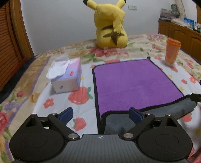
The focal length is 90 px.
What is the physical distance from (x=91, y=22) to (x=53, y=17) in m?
0.691

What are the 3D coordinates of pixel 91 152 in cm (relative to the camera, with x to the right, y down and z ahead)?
(-0.6, 3.8, 4.3)

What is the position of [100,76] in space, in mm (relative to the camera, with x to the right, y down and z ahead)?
(-4, -39, 349)

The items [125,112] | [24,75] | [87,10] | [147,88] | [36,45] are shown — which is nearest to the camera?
[125,112]

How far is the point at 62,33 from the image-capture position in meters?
1.311

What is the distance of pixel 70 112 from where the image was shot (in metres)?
0.130

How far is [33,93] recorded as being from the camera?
0.337 meters

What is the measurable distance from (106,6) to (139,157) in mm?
673

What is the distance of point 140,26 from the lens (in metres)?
1.375

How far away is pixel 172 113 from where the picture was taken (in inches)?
7.06

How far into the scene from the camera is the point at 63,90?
0.299 meters

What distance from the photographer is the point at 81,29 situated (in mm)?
1330

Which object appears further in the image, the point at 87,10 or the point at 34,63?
the point at 87,10

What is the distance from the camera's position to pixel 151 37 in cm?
80.9

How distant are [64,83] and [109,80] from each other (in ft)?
0.503

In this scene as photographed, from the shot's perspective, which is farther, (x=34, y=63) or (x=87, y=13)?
(x=87, y=13)

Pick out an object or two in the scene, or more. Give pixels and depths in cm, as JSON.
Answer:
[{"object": "bed", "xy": [41, 80], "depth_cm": 40.4}, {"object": "towel", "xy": [131, 84], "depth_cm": 29.8}, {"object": "tissue box", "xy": [66, 76], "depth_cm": 27.6}]

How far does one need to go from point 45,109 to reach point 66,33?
4.990 ft
